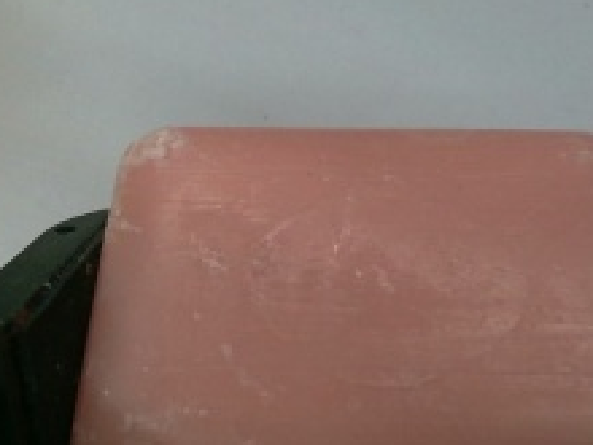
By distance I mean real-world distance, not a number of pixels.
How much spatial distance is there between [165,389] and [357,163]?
0.038 metres

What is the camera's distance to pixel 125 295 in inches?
2.89

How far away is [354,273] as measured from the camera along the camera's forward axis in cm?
7.2

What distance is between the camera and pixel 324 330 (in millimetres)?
69

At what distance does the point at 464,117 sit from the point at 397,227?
0.182ft

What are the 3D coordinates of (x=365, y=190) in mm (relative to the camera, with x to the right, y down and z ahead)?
(9, -4, 78)

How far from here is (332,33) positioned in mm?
131

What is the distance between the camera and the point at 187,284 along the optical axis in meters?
0.073

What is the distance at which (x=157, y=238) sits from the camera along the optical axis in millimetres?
76

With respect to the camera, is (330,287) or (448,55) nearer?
(330,287)

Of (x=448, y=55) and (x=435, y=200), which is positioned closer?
(x=435, y=200)

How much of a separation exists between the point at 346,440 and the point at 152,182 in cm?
4.2

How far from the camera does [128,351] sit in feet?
0.229

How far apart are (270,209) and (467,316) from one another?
0.028 meters

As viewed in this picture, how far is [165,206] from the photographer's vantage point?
78 millimetres

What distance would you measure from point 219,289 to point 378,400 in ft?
0.075

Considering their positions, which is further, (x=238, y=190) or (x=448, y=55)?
(x=448, y=55)

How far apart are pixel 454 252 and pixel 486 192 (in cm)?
1.0

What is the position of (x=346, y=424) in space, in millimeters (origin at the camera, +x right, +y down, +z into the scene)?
(6, 22, 64)

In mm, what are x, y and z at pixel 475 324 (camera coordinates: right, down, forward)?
(21, 12, 69)

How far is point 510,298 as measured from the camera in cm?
7.0
